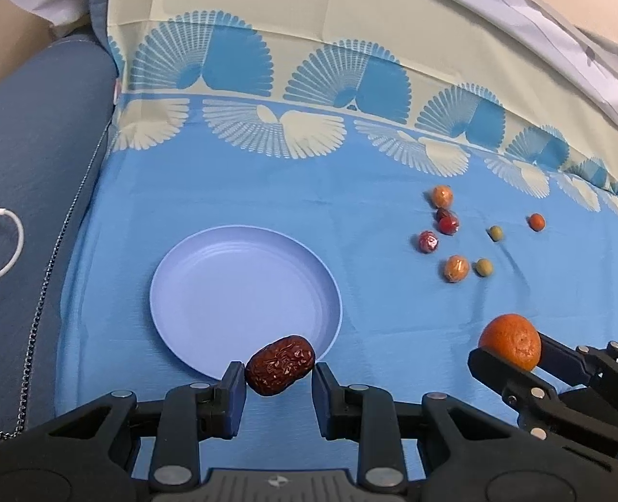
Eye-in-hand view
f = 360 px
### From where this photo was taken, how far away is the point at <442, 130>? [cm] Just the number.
77.4

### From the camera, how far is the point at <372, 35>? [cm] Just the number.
60.9

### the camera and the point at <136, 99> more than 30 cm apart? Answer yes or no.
yes

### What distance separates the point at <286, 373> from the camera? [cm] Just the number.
14.0

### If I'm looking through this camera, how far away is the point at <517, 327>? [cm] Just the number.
16.7

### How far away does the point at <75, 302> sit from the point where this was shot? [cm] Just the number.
31.3

